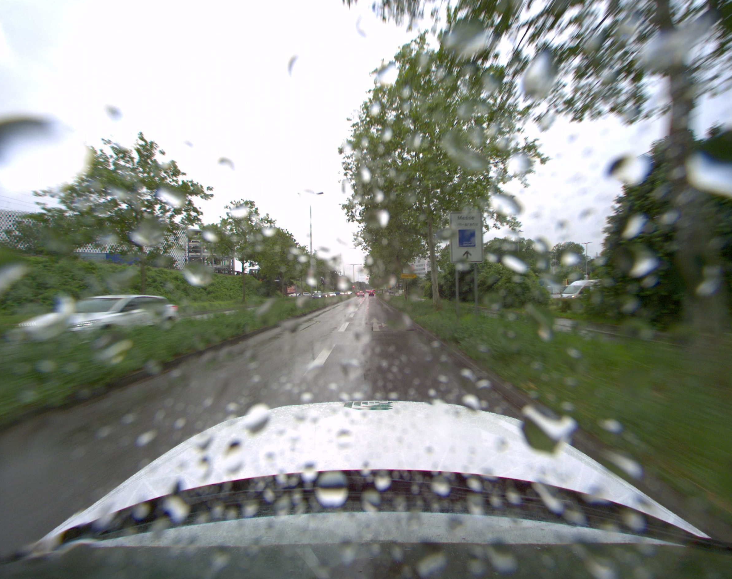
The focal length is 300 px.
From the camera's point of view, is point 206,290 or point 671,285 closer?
point 671,285

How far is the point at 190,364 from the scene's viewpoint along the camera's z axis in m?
6.42

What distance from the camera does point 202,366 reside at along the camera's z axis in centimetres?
731

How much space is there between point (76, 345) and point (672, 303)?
53.1ft

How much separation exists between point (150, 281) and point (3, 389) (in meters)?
42.6

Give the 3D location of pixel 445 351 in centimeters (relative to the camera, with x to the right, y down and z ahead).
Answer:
(198, 152, 748)

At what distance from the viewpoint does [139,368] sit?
17.8 feet

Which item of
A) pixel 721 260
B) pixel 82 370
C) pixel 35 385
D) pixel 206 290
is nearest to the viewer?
pixel 35 385

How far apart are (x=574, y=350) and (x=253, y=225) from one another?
3024cm

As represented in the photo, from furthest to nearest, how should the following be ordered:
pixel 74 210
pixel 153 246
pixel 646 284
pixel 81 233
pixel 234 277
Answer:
pixel 234 277
pixel 153 246
pixel 81 233
pixel 74 210
pixel 646 284

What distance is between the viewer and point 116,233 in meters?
18.3

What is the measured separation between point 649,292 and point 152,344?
14055 millimetres

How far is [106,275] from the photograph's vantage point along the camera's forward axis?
112ft

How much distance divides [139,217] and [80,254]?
3616 mm

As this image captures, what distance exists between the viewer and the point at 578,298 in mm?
15124

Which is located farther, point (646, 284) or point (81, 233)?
point (81, 233)

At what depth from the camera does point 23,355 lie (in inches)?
152

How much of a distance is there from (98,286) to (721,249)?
44341 millimetres

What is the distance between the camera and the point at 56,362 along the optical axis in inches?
184

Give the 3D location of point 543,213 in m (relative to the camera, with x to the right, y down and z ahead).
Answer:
(5.48, -2.32, 9.28)

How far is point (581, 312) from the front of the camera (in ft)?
51.6

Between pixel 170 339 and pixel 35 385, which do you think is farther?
pixel 170 339

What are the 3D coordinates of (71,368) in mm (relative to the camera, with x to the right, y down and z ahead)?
(-4280, 1131, 4319)
